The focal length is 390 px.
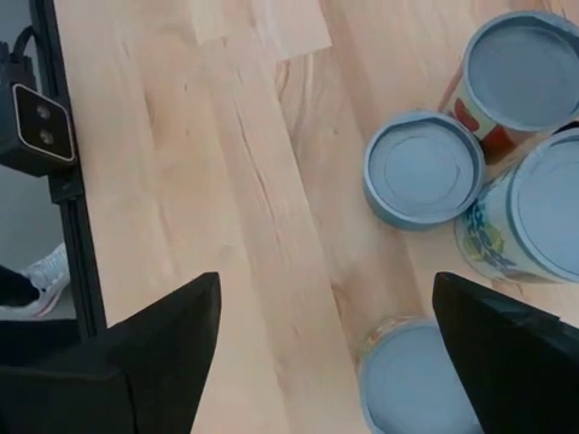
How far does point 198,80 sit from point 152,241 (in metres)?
0.118

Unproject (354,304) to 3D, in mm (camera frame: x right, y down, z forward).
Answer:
(39, 53, 238)

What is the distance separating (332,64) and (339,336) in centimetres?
17.9

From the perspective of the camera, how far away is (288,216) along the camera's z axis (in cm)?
25.3

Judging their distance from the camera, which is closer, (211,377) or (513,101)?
(513,101)

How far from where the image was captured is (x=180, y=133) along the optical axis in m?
0.273

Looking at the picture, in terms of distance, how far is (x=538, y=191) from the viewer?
0.530ft

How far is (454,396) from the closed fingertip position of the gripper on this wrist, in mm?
111

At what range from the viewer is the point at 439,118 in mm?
216

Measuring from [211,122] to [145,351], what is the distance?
22.7 cm

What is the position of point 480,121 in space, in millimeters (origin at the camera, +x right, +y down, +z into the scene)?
(98, -49, 198)

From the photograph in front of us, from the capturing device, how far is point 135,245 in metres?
0.263

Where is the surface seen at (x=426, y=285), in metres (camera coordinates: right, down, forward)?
(0.083, 0.041, 0.234)

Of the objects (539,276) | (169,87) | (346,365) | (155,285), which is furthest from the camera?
(169,87)

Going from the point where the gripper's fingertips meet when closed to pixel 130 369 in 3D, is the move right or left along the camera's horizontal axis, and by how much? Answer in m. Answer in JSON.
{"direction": "left", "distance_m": 0.037}

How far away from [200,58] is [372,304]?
0.206 meters

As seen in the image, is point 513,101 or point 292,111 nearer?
point 513,101

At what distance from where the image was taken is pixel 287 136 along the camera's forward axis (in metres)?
0.262

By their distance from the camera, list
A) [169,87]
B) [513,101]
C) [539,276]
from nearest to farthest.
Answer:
[539,276]
[513,101]
[169,87]

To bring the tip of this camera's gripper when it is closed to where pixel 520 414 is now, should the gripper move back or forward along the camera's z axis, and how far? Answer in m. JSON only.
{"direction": "back", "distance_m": 0.037}

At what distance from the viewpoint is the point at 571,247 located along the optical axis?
0.157 meters

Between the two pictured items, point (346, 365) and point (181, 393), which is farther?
point (346, 365)

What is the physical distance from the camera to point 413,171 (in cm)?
22.0

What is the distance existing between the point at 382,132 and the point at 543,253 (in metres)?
0.103

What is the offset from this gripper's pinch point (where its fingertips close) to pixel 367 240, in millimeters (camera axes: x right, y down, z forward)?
(36, -5, 135)

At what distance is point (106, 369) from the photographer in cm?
5.7

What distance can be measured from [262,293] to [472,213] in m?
0.131
